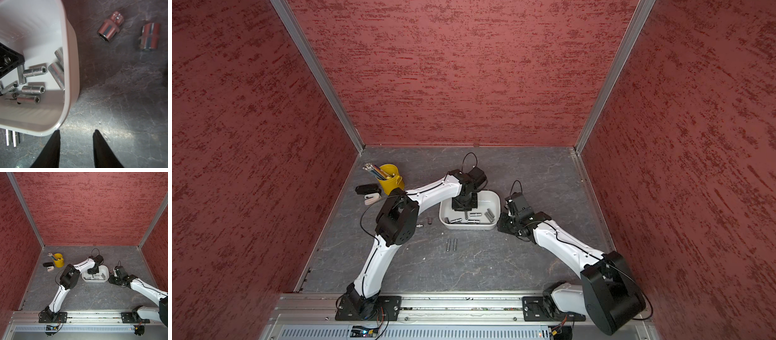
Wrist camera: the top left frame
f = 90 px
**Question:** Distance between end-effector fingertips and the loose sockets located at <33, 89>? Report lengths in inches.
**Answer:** 5.0

